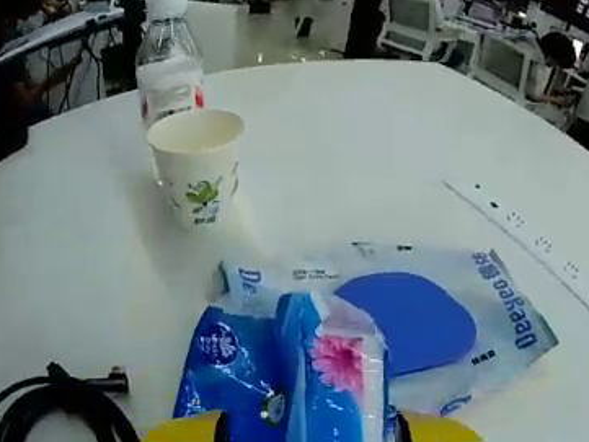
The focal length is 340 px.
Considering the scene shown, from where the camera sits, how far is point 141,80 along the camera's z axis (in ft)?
0.814

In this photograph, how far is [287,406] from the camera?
0.413 ft

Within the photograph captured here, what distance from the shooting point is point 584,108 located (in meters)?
1.655

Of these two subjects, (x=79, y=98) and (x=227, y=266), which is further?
(x=79, y=98)

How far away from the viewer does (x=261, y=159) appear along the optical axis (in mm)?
361

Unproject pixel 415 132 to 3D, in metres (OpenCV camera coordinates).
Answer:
(0.169, -0.129, 0.460)

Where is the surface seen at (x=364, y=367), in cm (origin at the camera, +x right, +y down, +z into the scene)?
(3.6, 7.4, 16.2)

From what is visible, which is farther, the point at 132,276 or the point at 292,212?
the point at 292,212

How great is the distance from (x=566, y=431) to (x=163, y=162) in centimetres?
33.7

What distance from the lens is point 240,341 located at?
6.23 inches

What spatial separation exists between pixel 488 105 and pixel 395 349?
0.703 metres

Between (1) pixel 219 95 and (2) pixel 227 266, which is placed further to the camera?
(1) pixel 219 95

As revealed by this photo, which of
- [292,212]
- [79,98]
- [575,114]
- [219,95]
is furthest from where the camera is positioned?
[575,114]

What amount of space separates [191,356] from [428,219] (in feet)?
0.795

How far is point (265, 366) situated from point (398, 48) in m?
2.927

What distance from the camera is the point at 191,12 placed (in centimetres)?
162.2

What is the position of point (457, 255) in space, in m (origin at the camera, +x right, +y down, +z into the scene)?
(0.128, 0.024, 0.250)

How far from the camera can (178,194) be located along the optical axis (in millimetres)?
237

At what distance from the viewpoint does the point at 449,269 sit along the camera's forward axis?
9.34 inches

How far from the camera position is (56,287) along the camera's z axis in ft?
0.703

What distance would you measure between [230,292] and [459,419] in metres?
0.158

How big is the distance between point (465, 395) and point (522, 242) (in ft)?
0.675

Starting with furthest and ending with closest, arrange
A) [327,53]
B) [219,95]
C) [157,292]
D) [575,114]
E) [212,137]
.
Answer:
[327,53]
[575,114]
[219,95]
[212,137]
[157,292]
